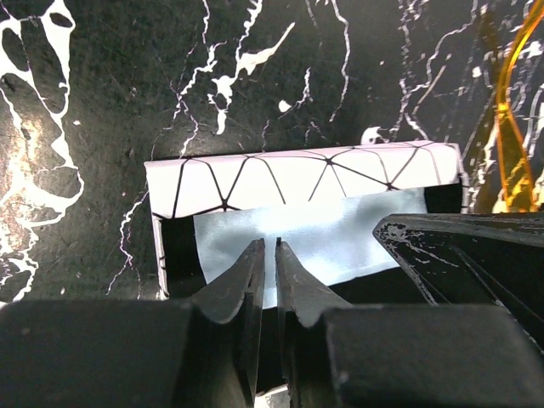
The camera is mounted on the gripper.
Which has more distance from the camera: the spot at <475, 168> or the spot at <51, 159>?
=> the spot at <475, 168>
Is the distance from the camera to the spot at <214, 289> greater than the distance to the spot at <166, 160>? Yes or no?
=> no
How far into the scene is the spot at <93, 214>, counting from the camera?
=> 14.2 cm
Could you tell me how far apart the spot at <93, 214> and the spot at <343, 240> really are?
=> 12.5 cm
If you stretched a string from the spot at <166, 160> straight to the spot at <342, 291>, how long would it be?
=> 11.6 cm
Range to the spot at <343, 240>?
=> 18.4 cm
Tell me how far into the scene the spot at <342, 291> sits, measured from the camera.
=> 18.5 cm
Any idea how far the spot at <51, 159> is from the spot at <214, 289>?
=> 9.4 cm
